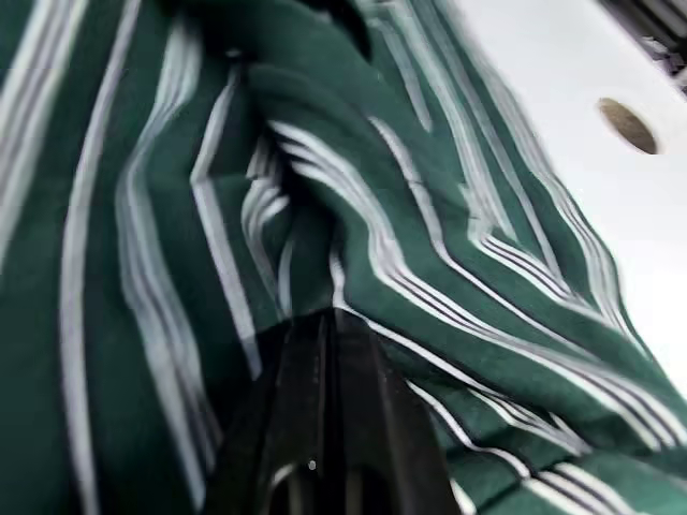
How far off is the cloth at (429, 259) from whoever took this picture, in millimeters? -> 113 mm
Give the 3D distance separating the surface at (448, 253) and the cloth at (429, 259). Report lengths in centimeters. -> 0.9 cm
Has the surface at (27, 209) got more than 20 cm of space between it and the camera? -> no
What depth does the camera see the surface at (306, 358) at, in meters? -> 0.073 m
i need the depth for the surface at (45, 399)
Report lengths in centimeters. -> 9.0 cm
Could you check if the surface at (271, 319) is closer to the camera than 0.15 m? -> yes
